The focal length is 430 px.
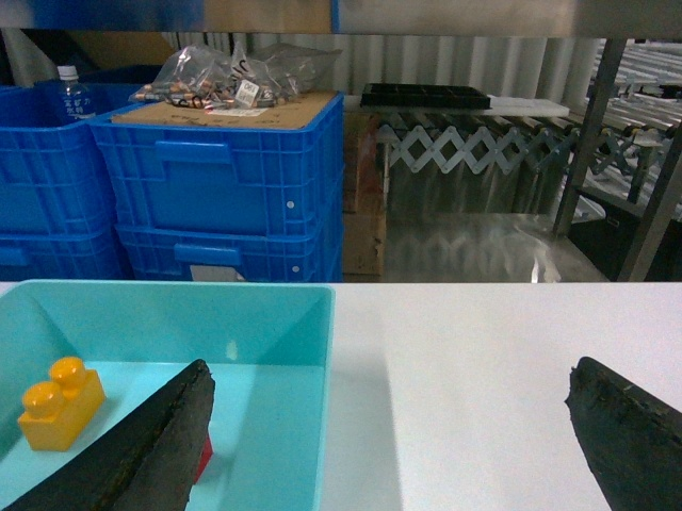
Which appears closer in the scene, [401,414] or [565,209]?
[401,414]

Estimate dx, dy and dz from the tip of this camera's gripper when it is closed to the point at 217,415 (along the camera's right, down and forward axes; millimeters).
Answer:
(-130, 118, 302)

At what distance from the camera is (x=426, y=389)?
0.449m

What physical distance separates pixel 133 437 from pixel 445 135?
152.2 cm

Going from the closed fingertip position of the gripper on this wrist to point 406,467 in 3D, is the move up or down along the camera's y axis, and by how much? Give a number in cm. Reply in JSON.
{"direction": "down", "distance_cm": 15.1}

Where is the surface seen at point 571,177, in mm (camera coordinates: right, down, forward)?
(685, -273, 1298)

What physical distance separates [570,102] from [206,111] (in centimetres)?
191.8

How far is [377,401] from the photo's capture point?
430 millimetres

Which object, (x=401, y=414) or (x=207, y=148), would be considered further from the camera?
(x=207, y=148)

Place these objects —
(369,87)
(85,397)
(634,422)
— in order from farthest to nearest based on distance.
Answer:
(369,87) > (85,397) > (634,422)

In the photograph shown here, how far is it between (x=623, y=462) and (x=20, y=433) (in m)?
0.469

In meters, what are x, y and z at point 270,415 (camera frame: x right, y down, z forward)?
(-0.072, 0.141, 0.405)

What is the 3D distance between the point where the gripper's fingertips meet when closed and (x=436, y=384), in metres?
0.378

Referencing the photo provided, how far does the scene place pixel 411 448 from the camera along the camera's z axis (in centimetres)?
38.6

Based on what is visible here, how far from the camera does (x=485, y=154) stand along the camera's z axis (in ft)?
4.960

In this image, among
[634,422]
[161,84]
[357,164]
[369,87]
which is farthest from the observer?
[369,87]

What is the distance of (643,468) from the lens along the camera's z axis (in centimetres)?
7.8

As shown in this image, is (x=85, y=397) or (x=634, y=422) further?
(x=85, y=397)

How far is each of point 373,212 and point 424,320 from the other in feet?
1.902

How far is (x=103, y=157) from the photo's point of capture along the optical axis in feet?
2.024

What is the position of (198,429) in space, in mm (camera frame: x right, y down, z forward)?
(-31, 35, 91)

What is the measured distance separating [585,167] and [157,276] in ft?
3.989

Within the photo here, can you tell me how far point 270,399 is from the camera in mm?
422

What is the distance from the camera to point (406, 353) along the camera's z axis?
496 mm

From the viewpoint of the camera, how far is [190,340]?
0.449m

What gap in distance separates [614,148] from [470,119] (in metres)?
0.528

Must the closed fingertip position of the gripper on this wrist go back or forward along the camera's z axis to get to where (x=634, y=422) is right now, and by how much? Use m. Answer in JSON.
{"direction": "back", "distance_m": 0.022}
